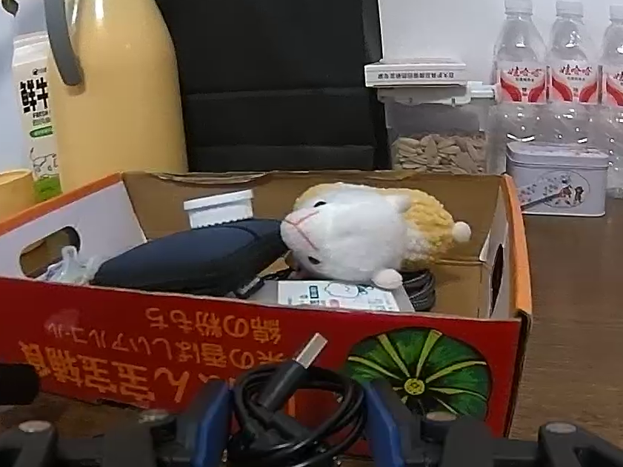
Imagine the robot picked up the plush sheep and placed it at the black paper bag at x=270, y=6. Would it have moved the object closer to the camera or farther from the camera?
Farther.
State whether the plush sheep lies to the right or left of the red cardboard box at x=93, y=343 as seen in the image.
Right.
In this image, would the red cardboard box at x=93, y=343 be right or left of the black paper bag at x=270, y=6?
Left.
If the plush sheep were slid to the red cardboard box at x=93, y=343, which way would it move in the image, down or up?
Down.
Destination is the black paper bag at x=270, y=6. Moving the red cardboard box at x=93, y=343 there: closer to the camera or farther from the camera?
Farther.
The plush sheep wider than 9 centimeters? Write 1 for yes and 0 for no.
0
Should the plush sheep go down or up in the frame in order to reach the black paper bag at x=270, y=6?
Up.
